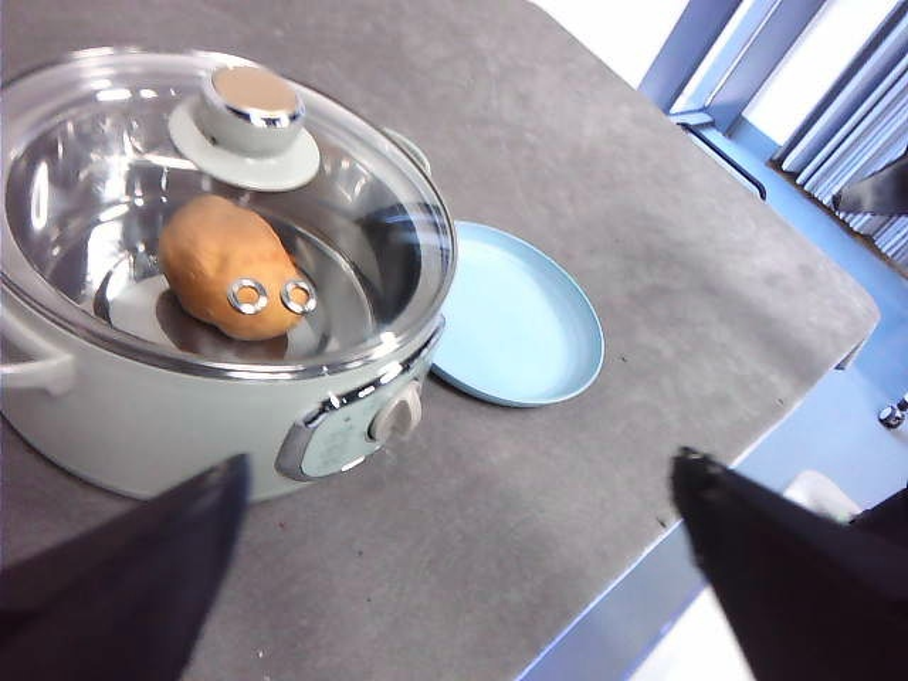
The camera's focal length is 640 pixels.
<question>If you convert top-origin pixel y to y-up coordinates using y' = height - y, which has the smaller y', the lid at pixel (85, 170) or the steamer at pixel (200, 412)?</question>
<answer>The steamer.</answer>
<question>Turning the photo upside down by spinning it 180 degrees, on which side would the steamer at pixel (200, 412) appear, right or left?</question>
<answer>Right.</answer>
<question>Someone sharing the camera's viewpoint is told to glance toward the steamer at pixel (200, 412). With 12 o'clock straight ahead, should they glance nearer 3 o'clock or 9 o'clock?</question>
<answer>9 o'clock.</answer>
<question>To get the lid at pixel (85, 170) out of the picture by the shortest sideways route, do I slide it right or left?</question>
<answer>Left.</answer>
